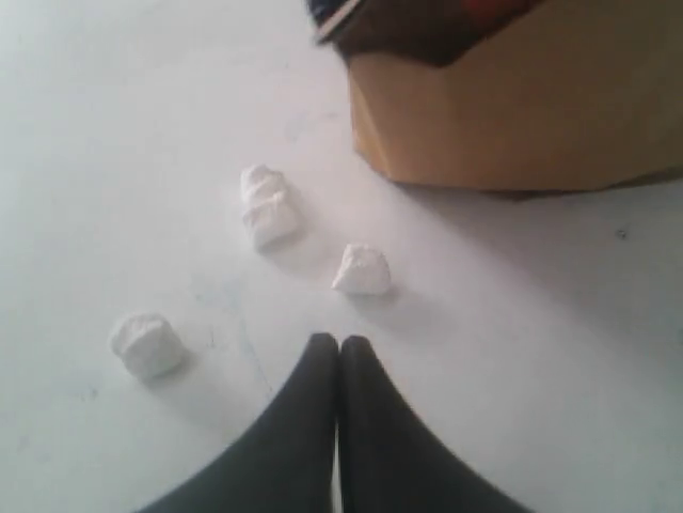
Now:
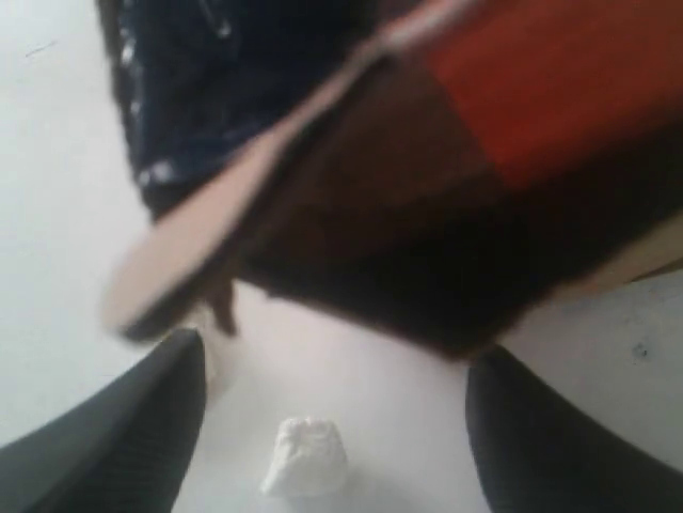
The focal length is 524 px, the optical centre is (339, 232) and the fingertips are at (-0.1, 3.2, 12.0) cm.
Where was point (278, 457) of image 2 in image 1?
[343, 265]
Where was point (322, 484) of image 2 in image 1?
[373, 285]
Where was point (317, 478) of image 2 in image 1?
[370, 279]
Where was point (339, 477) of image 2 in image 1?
[384, 282]
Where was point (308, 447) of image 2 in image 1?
[365, 260]
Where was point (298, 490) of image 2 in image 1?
[356, 288]
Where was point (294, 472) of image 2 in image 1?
[354, 274]
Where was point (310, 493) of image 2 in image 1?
[364, 292]
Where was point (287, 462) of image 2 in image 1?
[350, 267]
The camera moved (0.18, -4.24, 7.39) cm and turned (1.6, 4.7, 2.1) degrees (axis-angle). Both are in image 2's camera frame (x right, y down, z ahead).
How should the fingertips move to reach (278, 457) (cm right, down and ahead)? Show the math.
Same point in image 1: (343, 265)
Lens distortion: small
Corrected for the turn = (343, 265) rotated by (-1.6, -4.7, -2.1) degrees = (301, 280)
Disparity in y = 280 − 457 = -177 px
Pixels from centre = 280 − 232 = 48 px
Depth = (focal length × move down − pixels from centre × move ahead) ÷ disparity = (524 × (-4.24) − 48 × 7.39) ÷ (-177) = (-2221.76 − 354.72) ÷ (-177) = -2576.48 ÷ (-177) = 14.6 cm
Right of the camera = (x − centre x) × depth ÷ focal length = (278 − 339) × 14.6 ÷ 524 = -1.7 cm
Down from the camera = (y − centre y) × depth ÷ focal length = (457 − 232) × 14.6 ÷ 524 = 6.3 cm
Offset = (right, down, depth) − fingertips = (-1.7, 6.3, 14.6) − (-0.1, 3.2, 12.0) = (-1.6, 3.1, 2.6) cm
Is that point where the fingertips would close? no
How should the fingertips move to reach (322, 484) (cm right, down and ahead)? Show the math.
Same point in image 1: (373, 285)
Lens distortion: small
Corrected for the turn = (373, 285) rotated by (-1.6, -4.7, -2.1) degrees = (332, 299)
Disparity in y = 299 − 484 = -185 px
Pixels from centre = 299 − 232 = 67 px
Depth = (focal length × move down − pixels from centre × move ahead) ÷ disparity = (524 × (-4.24) − 67 × 7.39) ÷ (-185) = (-2221.76 − 495.13) ÷ (-185) = -2716.89 ÷ (-185) = 14.7 cm
Right of the camera = (x − centre x) × depth ÷ focal length = (322 − 339) × 14.7 ÷ 524 = -0.5 cm
Down from the camera = (y − centre y) × depth ÷ focal length = (484 − 232) × 14.7 ÷ 524 = 7.1 cm
Offset = (right, down, depth) − fingertips = (-0.5, 7.1, 14.7) − (-0.1, 3.2, 12.0) = (-0.4, 3.9, 2.7) cm
Is that point where the fingertips would close? no
